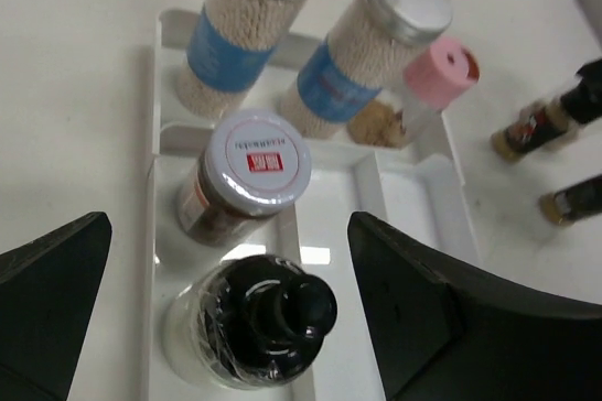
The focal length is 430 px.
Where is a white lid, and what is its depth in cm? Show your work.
Pixel: (257, 156)
Endpoints: (219, 123), (295, 199)
Apparent size = sqrt((295 - 219)^2 + (199 - 123)^2) = 107 px
Actual size ≈ 6.0 cm
Distance from the camera = focal length * actual size / apparent size = 430 * 6.0 / 107 = 24.1 cm
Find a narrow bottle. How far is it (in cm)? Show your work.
Pixel: (578, 202)
Endpoints: (569, 188), (580, 218)
Apparent size = sqrt((580 - 569)^2 + (218 - 188)^2) = 32 px
Actual size ≈ 3.2 cm
Distance from the camera = focal length * actual size / apparent size = 430 * 3.2 / 32 = 43.0 cm
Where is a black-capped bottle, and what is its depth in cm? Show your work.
Pixel: (247, 328)
Endpoints: (242, 259), (257, 387)
Apparent size = sqrt((257 - 242)^2 + (387 - 259)^2) = 129 px
Actual size ≈ 5.3 cm
Distance from the camera = focal length * actual size / apparent size = 430 * 5.3 / 129 = 17.7 cm
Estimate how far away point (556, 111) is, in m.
0.410
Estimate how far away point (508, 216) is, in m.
0.433
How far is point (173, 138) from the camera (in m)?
0.315
